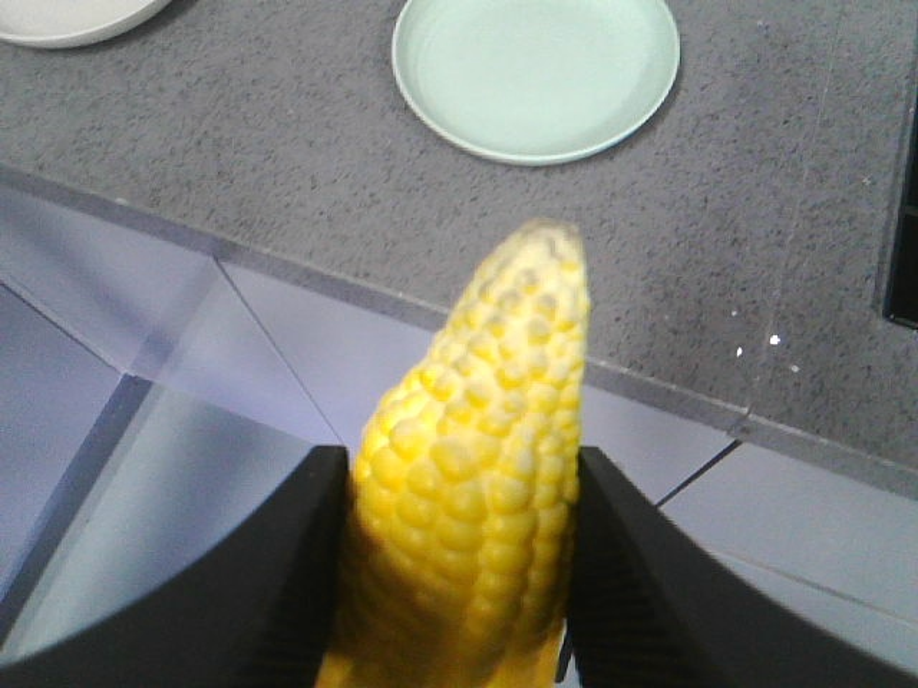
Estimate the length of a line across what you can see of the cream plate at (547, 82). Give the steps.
Actual span: about 18.7 cm
Edges: (398, 82), (672, 82)
Span in pixels = 672 - 398 = 274 px
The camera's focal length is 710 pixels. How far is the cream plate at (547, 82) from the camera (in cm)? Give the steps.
Distance = focal length * actual span / span in pixels = 710 * 18.7 / 274 = 48.5 cm
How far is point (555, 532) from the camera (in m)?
0.104
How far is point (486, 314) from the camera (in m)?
0.107
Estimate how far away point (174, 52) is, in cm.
55.2
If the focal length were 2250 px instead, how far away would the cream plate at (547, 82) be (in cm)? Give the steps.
Distance = focal length * actual span / span in pixels = 2250 * 18.7 / 274 = 153.6 cm
